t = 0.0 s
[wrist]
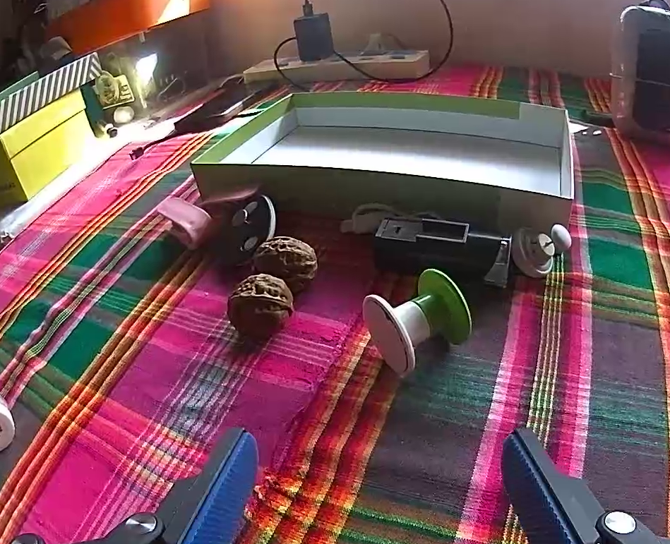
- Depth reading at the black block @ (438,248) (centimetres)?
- About 19.9cm.
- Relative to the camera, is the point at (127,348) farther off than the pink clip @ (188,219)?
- No.
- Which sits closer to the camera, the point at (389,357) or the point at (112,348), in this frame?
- The point at (389,357).
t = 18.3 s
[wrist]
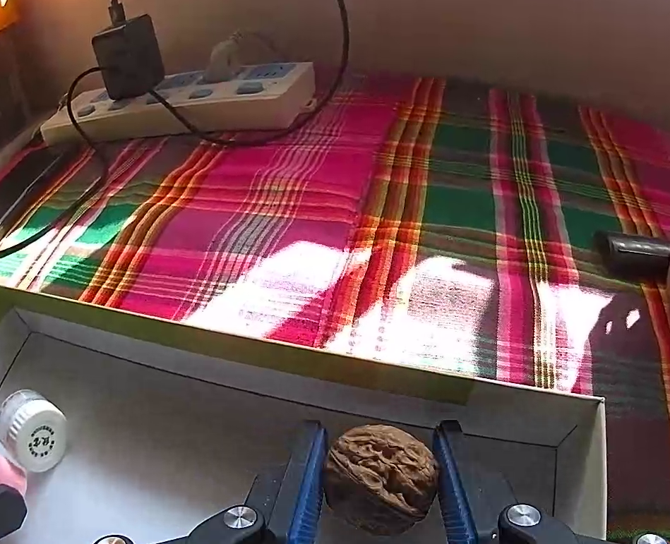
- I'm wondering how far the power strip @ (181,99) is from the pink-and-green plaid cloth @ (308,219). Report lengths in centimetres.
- About 16.7cm.
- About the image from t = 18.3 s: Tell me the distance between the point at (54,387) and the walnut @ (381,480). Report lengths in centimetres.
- About 14.5cm.
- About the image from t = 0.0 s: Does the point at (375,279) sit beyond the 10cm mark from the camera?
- Yes.
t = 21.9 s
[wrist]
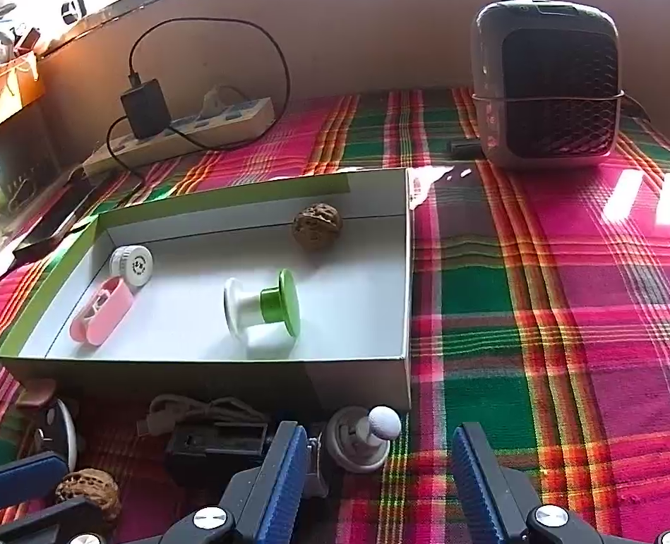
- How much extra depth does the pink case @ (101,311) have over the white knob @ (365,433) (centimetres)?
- About 9.5cm.
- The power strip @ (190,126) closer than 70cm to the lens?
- Yes.
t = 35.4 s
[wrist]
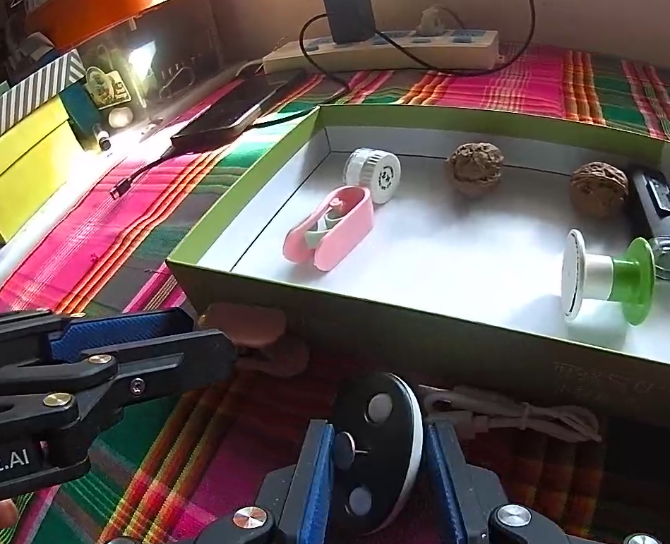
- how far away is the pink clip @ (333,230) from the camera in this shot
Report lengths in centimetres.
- About 19.1cm.
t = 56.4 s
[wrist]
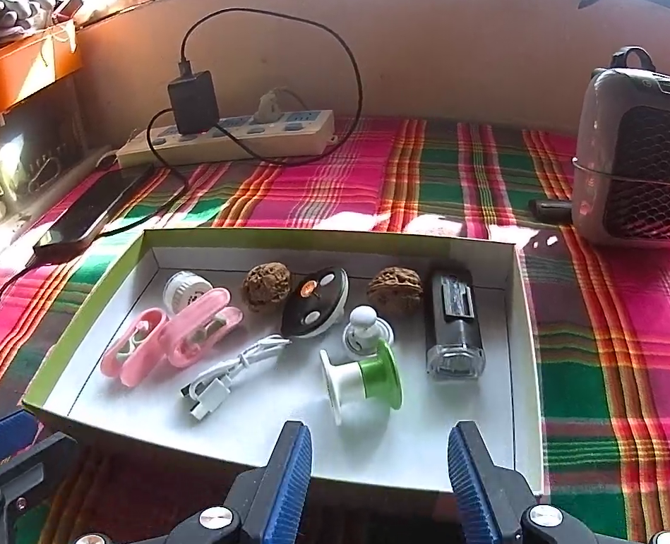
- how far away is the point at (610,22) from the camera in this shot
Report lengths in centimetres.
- About 35.7cm.
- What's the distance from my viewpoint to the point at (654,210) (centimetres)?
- About 24.1cm.
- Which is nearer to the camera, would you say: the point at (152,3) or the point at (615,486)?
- The point at (615,486).
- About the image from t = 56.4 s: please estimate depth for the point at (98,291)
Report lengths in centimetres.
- About 23.6cm.
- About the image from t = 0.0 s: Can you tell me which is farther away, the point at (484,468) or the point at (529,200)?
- The point at (529,200).
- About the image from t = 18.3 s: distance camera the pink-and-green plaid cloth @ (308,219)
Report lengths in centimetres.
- About 21.5cm.
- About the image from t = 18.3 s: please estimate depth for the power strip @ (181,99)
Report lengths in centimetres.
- About 29.4cm.
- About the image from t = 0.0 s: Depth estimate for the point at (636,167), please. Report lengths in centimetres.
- About 28.0cm.
